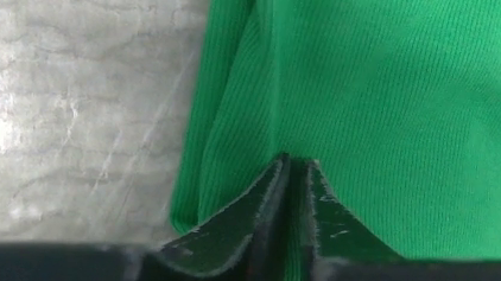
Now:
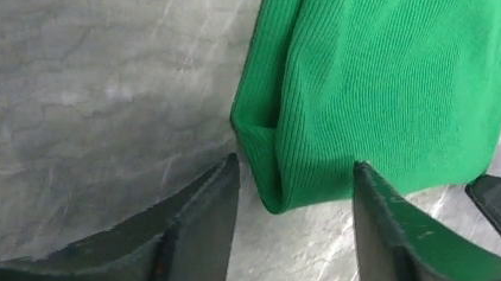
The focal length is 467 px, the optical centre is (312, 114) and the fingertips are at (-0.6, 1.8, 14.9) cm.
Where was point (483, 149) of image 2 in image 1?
out of view
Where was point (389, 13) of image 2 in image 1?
[351, 98]
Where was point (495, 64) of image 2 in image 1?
out of view
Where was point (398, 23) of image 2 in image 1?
[366, 106]
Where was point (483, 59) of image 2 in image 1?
out of view
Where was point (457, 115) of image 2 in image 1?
[474, 198]
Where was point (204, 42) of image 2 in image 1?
[120, 155]
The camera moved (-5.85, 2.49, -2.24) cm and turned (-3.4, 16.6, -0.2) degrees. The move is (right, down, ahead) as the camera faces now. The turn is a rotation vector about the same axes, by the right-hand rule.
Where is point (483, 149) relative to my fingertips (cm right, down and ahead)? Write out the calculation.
Same point in image 1: out of view, so can't triangulate
Estimated depth ≈ 26.0 cm
Right of the camera = (x - centre x) · depth / focal length = (483 - 312) · 26.0 / 467 = 9.5 cm
Down from the camera = (y - centre y) · depth / focal length = (149 - 114) · 26.0 / 467 = 1.9 cm
Offset = (right, down, depth) - fingertips = (9.5, 1.9, 26.0) - (-0.6, 1.8, 14.9) = (10.1, 0.1, 11.1) cm
Is that point where the fingertips would close? no
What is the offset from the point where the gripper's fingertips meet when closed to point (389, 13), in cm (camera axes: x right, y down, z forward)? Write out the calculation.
Same point in image 1: (351, 98)
Lens distortion: small
Corrected for the turn = (351, 98) rotated by (3.4, -16.6, 0.2) degrees = (214, 69)
Parallax in x = 214 - 389 = -175 px
Pixels from centre = 214 - 312 = -98 px
Depth = (focal length · move right - pixels from centre · move ahead) / parallax = (467 · (-5.85) - (-98) · (-2.24)) / (-175) = (-2731.95 - 219.52) / (-175) = -2951.47 / (-175) = 16.9 cm
Right of the camera = (x - centre x) · depth / focal length = (389 - 312) · 16.9 / 467 = 2.8 cm
Down from the camera = (y - centre y) · depth / focal length = (13 - 114) · 16.9 / 467 = -3.7 cm
Offset = (right, down, depth) - fingertips = (2.8, -3.7, 16.9) - (-0.6, 1.8, 14.9) = (3.4, -5.5, 2.0) cm
Is that point where the fingertips would close? no
